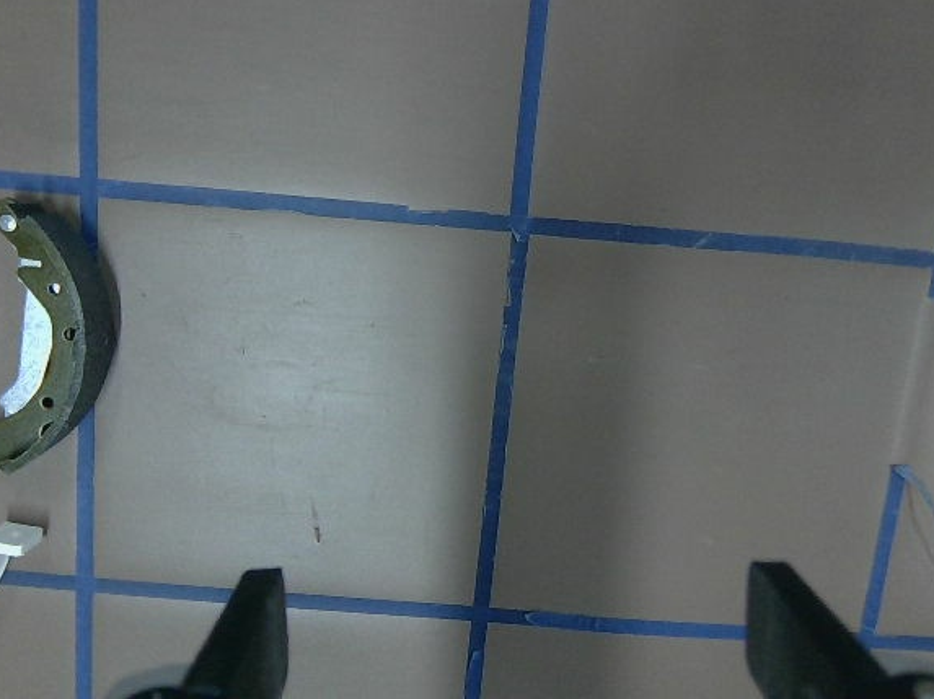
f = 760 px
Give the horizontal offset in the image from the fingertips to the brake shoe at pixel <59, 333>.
22.9 cm left

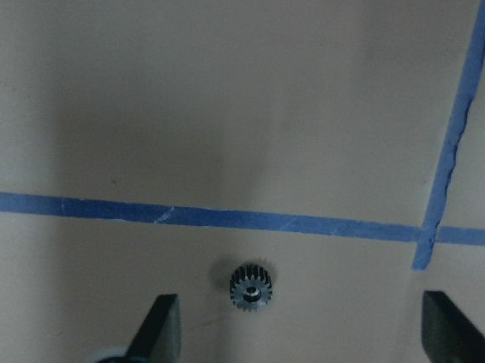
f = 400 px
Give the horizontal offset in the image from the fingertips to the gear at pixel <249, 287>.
2.2 cm left

